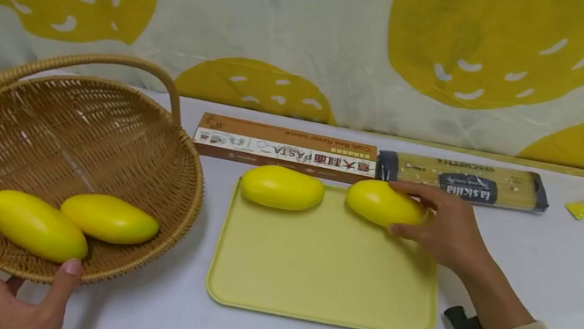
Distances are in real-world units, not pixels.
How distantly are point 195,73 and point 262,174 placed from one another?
0.220 metres

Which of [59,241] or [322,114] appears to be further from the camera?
[322,114]

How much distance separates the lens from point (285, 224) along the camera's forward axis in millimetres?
571

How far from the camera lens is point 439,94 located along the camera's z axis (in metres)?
0.622

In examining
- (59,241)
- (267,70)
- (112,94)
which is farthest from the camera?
(267,70)

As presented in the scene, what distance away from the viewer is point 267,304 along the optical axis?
50.7 centimetres

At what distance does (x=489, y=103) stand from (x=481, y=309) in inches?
13.34

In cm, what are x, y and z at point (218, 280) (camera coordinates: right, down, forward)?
(-9.4, 16.6, 52.2)

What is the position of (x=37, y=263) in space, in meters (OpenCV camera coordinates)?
(-0.295, 0.127, 0.479)

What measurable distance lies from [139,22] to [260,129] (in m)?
0.231

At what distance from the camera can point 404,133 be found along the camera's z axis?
71.6cm

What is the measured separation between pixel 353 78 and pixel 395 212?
22.4 cm

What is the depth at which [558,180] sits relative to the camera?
0.697m

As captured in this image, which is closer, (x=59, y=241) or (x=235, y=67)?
(x=59, y=241)

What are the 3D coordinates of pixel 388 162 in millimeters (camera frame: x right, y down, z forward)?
(150, -3, 635)

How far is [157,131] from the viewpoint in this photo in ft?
1.810

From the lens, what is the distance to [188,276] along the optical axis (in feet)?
1.759

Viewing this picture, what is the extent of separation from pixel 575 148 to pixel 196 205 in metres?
0.632

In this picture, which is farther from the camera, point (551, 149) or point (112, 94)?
point (551, 149)

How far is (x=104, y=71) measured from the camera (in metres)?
0.723

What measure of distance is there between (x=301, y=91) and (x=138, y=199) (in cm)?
30.3

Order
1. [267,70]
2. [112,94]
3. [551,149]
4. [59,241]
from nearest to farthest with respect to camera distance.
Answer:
[59,241], [112,94], [267,70], [551,149]

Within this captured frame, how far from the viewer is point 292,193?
0.577m
